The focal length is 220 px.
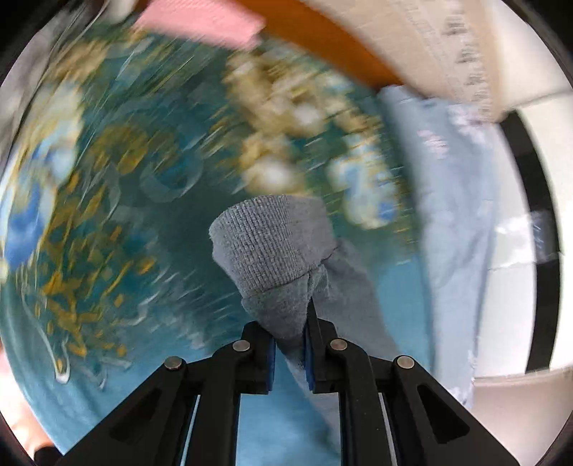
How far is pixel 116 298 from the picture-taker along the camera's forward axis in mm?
134

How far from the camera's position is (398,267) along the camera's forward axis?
38.7 centimetres

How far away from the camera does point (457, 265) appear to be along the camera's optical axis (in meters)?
0.495

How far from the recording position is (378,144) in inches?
17.54

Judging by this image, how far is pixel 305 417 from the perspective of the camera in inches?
8.22

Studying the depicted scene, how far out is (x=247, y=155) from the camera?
0.237m

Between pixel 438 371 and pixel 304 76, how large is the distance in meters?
0.802

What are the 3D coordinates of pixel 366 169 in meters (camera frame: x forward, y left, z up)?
(0.387, -0.157, 0.148)

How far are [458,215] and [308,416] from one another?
2.203ft

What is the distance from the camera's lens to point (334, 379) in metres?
0.063

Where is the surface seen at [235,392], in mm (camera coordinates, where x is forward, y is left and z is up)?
(55, 15, -45)

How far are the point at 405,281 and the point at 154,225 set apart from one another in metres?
0.437

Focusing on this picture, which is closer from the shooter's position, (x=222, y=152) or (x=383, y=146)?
(x=222, y=152)

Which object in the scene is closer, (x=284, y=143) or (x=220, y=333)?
(x=220, y=333)

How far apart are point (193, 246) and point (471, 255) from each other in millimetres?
810

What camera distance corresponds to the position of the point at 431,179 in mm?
470

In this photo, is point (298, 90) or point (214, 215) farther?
point (298, 90)

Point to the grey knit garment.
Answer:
[272,251]

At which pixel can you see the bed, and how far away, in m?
[150,222], 0.163 m
